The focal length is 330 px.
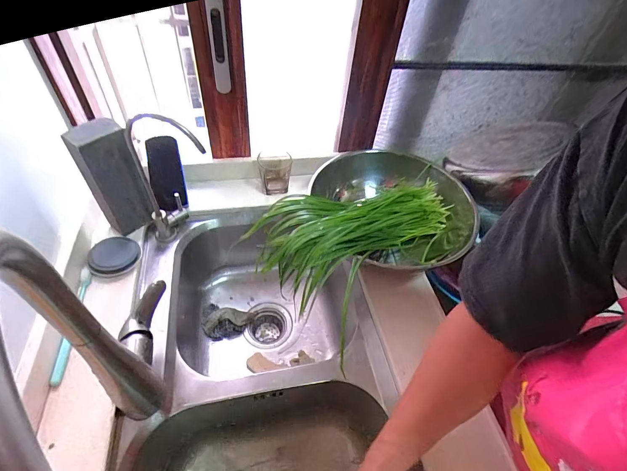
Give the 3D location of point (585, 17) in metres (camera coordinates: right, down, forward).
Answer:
(0.550, -0.439, 0.675)

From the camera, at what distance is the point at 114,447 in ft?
1.412

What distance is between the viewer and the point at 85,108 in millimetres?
684

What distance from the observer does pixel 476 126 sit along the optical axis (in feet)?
2.728

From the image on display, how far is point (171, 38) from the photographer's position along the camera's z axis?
1.539 meters

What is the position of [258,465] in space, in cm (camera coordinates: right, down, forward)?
(-9.0, 37.6, 54.6)

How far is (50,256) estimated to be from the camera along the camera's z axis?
534 millimetres

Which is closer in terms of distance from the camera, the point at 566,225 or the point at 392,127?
the point at 566,225

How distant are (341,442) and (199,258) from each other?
1.526 ft

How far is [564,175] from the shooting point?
268 millimetres

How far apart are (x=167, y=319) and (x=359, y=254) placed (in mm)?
335

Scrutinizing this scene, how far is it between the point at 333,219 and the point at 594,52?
0.748 metres

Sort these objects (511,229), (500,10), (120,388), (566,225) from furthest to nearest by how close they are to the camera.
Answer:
(500,10) > (120,388) > (511,229) > (566,225)

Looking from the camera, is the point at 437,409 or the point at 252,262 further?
the point at 252,262

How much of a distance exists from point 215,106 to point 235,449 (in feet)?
2.271

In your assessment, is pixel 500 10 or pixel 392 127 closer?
pixel 500 10

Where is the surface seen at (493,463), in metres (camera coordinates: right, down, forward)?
(0.237, 0.300, 0.439)

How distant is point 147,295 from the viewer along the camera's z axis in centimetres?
47.5

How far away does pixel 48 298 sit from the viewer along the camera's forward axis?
0.852 feet

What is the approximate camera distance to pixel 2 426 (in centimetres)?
11.6

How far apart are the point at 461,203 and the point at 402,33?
1.082 feet

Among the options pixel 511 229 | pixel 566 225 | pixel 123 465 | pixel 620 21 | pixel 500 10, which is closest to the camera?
pixel 566 225

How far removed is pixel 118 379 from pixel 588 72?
3.665 feet
